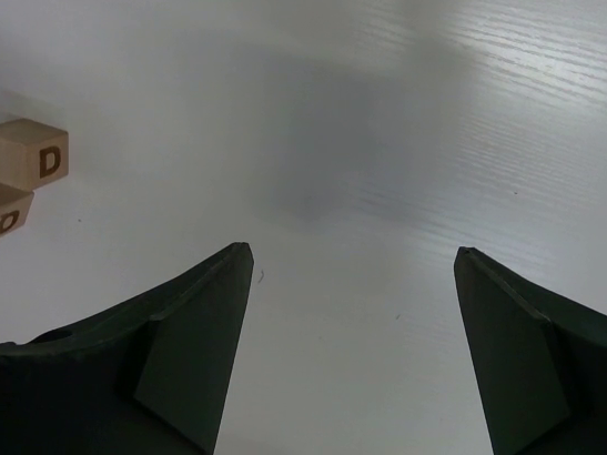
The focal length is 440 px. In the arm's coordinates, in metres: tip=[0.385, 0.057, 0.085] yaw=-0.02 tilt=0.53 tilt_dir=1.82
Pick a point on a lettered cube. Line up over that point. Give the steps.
Lettered cube: at (30, 150)
Where the gripper would land: (377, 173)
Offset right in the image ≈ -0.189 m
Offset up in the image ≈ 0.012 m
Image right, in the arm's axes = (cos(yaw), sin(yaw)) = (cos(-0.02), sin(-0.02)) = (1.000, -0.020)
Image up, in the arm's axes = (-sin(yaw), cos(yaw)) = (0.020, 1.000)
Move = offset right × image right + offset up × image up = -0.189 × (1.000, -0.020) + 0.012 × (0.020, 1.000) = (-0.189, 0.016) m
Goal = tip + move = (0.385, 0.057) + (-0.189, 0.016) = (0.196, 0.073) m
Distance to move = √((-0.189)² + 0.016²) = 0.190 m
Lined up before moving (within 0.02 m)? 0.190 ≥ 0.02, so no
